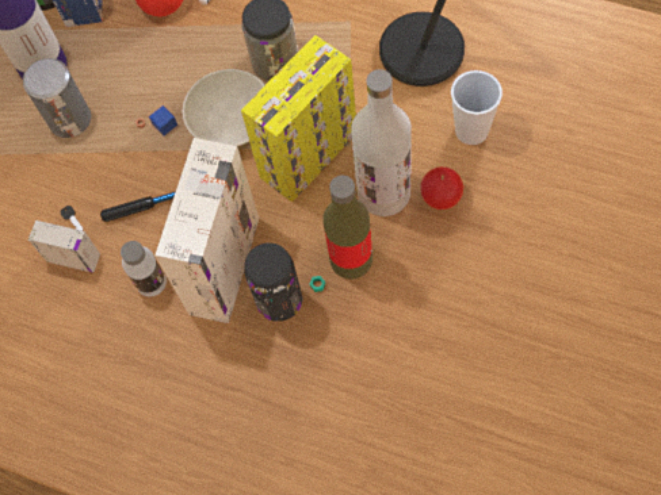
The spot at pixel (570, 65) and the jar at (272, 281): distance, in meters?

Estimated: 0.59 metres.

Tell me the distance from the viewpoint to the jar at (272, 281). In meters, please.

1.31 metres, roughly.

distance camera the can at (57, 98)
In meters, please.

I'd say 1.46 metres.

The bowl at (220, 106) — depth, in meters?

That's 1.56 metres.

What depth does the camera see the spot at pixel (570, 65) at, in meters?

Looks like 1.56 metres.

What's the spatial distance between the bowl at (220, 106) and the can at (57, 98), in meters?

Just about 0.24 metres.

